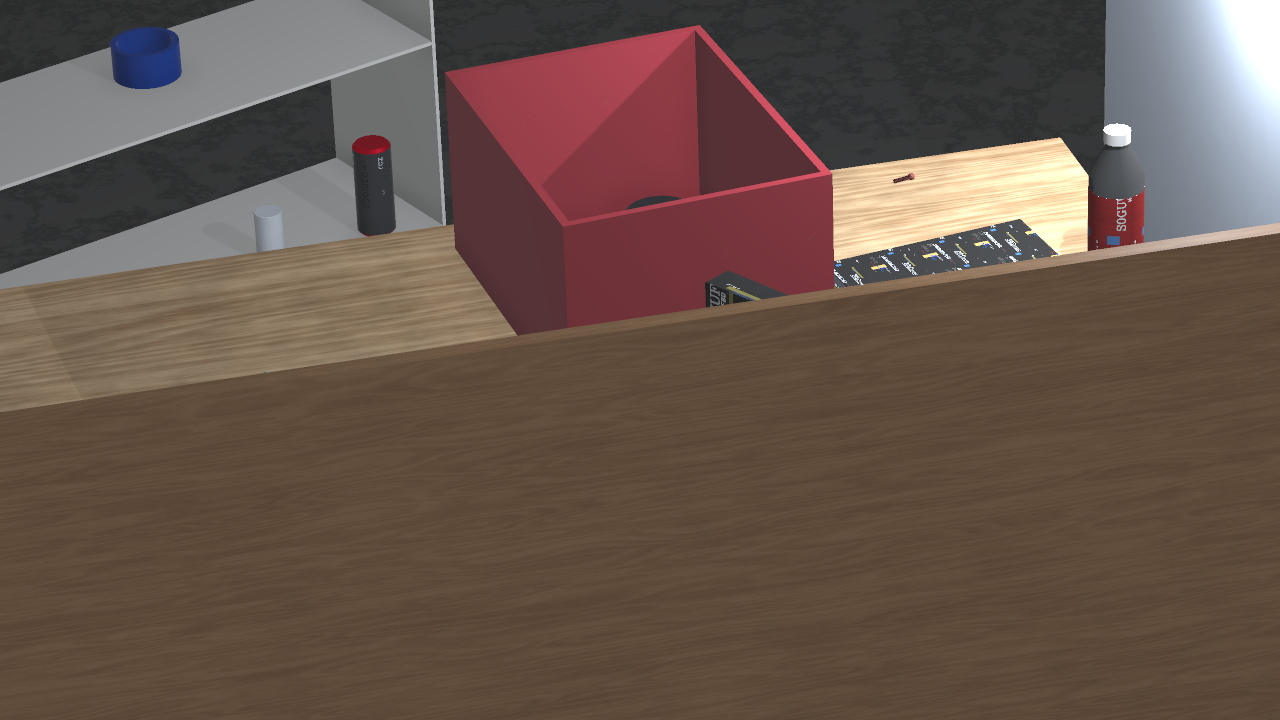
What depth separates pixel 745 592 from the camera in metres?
4.678

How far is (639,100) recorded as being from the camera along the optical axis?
541.8cm

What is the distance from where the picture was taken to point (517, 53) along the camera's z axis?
7777mm

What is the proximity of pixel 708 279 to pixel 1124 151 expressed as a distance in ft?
1.659

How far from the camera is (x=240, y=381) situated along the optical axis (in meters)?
4.446

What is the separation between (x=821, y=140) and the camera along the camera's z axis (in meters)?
7.468

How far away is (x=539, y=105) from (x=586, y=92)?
5.6 centimetres

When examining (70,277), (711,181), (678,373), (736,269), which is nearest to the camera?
(678,373)

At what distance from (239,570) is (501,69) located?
98.8 centimetres

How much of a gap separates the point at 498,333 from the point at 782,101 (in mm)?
2394

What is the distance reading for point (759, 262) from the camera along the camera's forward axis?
510.0 centimetres

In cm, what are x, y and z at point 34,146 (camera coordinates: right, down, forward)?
(-78.6, -27.7, 627.5)

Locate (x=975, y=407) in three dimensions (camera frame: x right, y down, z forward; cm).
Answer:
(32.2, 4.6, 464.2)

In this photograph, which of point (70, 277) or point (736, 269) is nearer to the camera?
point (736, 269)

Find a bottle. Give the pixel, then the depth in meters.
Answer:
[1115, 193], 5.262 meters

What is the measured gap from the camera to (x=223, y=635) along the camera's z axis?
179.42 inches

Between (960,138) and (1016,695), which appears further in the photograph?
(960,138)

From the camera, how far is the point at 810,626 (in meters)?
4.715
